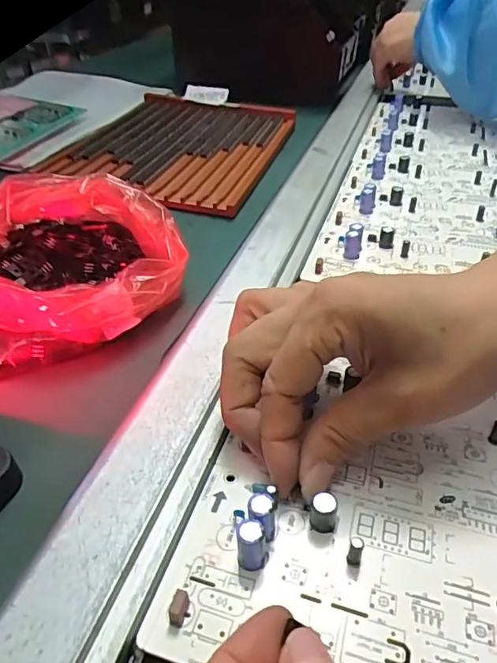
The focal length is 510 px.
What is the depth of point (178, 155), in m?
0.498
